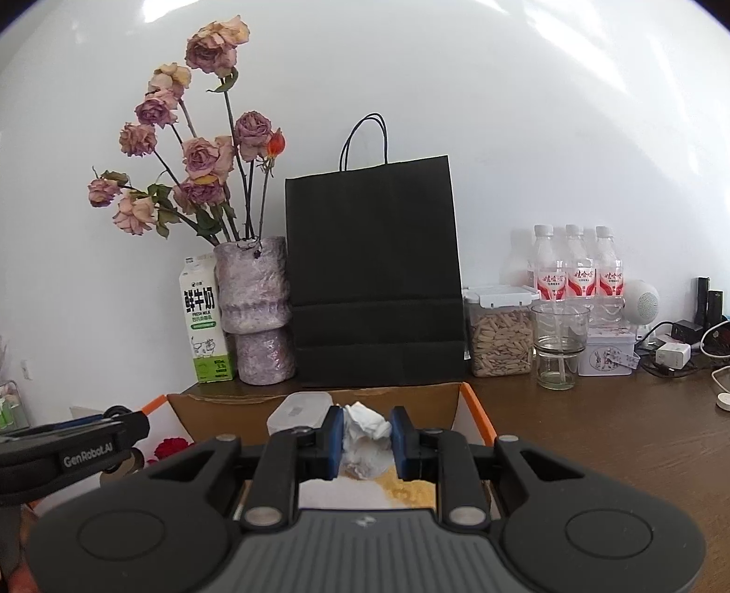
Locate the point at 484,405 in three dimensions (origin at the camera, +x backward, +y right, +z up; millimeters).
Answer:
(-406, 151, -135)

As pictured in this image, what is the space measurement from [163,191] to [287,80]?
12.68 inches

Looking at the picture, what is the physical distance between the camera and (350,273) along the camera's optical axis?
1.675ft

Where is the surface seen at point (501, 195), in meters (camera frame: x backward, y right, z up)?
(-0.554, 0.235, 0.180)

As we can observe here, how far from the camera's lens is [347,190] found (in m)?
0.506

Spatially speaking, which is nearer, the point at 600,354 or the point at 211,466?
the point at 211,466

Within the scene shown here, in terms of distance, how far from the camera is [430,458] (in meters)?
0.088

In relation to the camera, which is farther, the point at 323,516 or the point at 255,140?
the point at 255,140

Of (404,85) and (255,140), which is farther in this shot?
(404,85)

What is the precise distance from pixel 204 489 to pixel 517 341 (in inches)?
19.40

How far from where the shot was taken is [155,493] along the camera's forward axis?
0.052m

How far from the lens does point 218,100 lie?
615 millimetres

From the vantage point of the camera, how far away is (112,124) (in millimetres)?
671

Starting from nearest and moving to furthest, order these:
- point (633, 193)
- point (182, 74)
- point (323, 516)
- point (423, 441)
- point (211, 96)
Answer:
point (323, 516) < point (423, 441) < point (182, 74) < point (633, 193) < point (211, 96)

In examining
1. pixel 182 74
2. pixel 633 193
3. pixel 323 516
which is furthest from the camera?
pixel 633 193

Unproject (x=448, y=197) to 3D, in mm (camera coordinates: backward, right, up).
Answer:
(-454, 113, 137)

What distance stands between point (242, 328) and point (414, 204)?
325mm

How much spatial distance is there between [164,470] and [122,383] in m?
0.960

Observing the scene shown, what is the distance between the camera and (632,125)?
48.0 centimetres

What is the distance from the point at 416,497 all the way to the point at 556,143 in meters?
0.621

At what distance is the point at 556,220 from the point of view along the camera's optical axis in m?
0.540

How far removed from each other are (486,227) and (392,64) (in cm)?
35.7

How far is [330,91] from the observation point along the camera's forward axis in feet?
1.894
